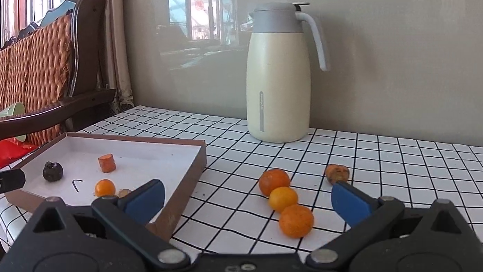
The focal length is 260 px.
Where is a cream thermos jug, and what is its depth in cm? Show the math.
Location: (278, 76)
Edge pixels: (285, 143), (289, 2)
Size in pixels = sqrt((289 - 285)^2 + (143 - 2)^2) = 141 px
Physical size ≈ 27.1 cm
Depth = focal length * physical size / size in pixels = 260 * 27.1 / 141 = 50.0 cm
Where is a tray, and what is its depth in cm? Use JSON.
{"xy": [186, 184], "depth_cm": 33.6}
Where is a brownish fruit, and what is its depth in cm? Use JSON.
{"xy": [337, 172], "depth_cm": 35.5}
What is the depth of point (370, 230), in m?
0.068
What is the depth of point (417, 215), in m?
0.075
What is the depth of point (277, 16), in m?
0.445
